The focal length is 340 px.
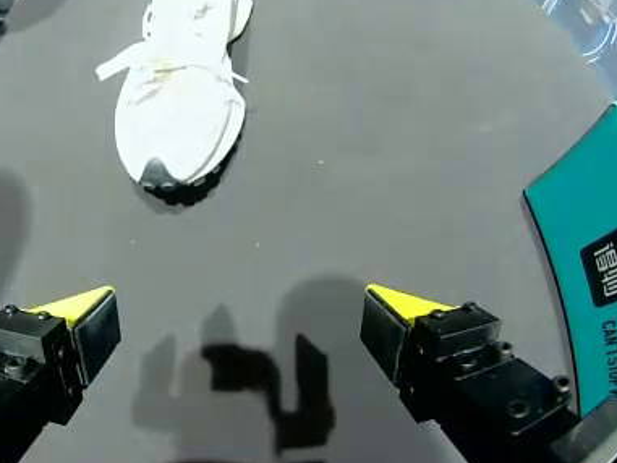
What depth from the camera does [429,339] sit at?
83mm

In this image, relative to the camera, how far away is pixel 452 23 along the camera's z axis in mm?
379

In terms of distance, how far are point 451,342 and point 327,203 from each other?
202 millimetres

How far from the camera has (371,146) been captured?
0.30 meters

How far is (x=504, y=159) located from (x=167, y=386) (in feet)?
1.19

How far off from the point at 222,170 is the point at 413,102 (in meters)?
0.20

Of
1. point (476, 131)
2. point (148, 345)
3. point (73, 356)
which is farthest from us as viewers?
point (476, 131)

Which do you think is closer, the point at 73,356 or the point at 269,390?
the point at 73,356

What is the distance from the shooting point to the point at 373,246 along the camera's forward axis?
0.874 feet

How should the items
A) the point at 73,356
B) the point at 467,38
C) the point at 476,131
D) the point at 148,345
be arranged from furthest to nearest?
the point at 467,38 > the point at 476,131 > the point at 148,345 > the point at 73,356

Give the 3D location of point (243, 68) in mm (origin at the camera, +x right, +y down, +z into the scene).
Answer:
(-62, -163, 313)

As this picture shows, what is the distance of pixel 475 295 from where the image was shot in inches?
10.28

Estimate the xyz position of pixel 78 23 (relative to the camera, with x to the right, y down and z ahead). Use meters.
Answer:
(-0.304, -0.277, 0.323)

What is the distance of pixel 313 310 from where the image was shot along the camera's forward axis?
9.69 inches

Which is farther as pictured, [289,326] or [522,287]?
[522,287]

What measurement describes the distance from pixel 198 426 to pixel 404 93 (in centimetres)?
34.6

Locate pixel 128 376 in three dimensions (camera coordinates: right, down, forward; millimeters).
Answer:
(-124, 113, 213)

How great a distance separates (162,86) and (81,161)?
117 millimetres

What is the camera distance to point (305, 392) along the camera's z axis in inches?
8.91

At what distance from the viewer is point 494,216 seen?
28.7cm

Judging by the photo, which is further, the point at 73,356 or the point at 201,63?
the point at 201,63

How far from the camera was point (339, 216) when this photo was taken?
0.27 meters

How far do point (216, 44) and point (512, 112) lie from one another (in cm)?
33.2
